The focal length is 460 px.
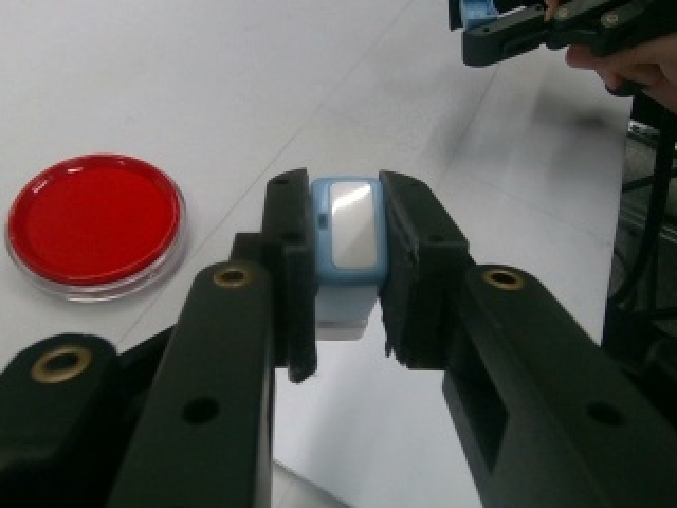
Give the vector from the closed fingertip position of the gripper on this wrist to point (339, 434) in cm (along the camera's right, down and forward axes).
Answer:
(0.2, 7.9, 8.0)

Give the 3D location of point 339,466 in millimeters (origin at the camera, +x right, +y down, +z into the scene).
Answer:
(0, 84, 181)

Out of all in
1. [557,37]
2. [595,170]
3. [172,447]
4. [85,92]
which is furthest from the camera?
[595,170]

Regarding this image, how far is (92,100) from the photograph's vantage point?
0.875ft

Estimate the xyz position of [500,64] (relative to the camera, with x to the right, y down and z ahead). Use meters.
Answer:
(0.128, -0.151, 0.372)

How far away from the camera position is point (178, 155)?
0.841 feet

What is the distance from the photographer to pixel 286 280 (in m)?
0.086

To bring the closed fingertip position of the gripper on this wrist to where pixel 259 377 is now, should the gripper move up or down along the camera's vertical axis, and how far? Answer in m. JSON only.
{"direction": "down", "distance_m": 0.020}

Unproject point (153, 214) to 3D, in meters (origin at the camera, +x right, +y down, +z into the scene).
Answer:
(-0.089, -0.019, 0.215)

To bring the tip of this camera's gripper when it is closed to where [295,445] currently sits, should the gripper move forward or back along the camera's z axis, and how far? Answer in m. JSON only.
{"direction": "forward", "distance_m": 0.074}

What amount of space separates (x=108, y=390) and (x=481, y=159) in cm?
28.6

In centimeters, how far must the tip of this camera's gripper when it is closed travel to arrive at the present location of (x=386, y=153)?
19.4

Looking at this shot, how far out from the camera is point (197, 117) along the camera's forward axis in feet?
0.907

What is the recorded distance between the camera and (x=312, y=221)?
9.8cm

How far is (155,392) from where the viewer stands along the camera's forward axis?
55mm

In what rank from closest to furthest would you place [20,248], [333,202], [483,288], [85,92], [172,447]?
1. [172,447]
2. [483,288]
3. [333,202]
4. [20,248]
5. [85,92]

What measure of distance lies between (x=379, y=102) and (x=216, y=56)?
0.117 m

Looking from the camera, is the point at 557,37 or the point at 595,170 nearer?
the point at 557,37

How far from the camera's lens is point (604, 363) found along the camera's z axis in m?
0.063

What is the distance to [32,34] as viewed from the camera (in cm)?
28.8

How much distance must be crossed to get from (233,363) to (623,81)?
32.1 centimetres

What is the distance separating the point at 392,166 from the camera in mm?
285

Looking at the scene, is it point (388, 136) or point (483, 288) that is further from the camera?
point (388, 136)

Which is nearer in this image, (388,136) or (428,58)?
(388,136)

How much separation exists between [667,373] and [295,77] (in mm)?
297

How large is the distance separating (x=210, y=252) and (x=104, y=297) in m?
0.053

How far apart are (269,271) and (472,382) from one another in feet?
0.137
